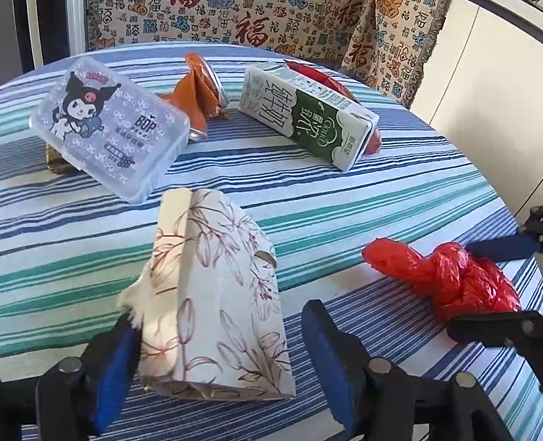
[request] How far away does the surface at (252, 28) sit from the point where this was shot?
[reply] 91.0 cm
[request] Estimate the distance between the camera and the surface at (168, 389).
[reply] 10.1 cm
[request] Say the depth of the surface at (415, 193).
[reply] 27.0 cm
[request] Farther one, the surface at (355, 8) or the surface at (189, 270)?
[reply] the surface at (355, 8)
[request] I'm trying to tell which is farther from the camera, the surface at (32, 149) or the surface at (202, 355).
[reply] the surface at (32, 149)
